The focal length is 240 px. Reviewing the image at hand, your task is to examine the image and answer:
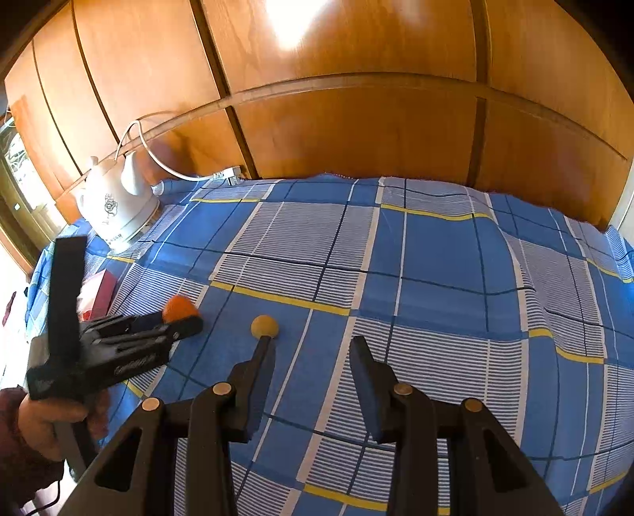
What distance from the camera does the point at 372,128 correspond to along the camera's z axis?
0.298m

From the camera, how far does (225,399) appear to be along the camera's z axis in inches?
2.74

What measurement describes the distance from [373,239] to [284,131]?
23.5 cm

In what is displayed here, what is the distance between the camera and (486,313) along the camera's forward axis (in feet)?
0.614

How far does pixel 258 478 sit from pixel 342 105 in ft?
1.420

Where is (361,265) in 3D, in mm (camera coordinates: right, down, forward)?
(52, -11, 248)

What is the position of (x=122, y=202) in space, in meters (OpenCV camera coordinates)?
(-0.341, -0.134, 0.326)

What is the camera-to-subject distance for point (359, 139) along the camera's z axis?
31.9 cm

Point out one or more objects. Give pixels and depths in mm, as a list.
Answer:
- orange [180,308]: 215 mm
- yellow fruit [264,326]: 208 mm

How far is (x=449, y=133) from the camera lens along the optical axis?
26.1cm

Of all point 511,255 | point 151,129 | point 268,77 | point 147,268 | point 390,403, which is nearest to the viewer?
point 390,403

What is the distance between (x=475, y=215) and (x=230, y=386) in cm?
31.6

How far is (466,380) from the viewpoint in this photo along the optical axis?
15.7 centimetres

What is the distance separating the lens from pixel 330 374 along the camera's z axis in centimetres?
18.7

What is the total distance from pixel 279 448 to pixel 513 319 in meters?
0.234

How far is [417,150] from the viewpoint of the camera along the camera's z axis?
0.989 ft

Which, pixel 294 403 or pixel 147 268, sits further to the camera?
pixel 147 268

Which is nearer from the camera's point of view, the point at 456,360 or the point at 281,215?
the point at 456,360
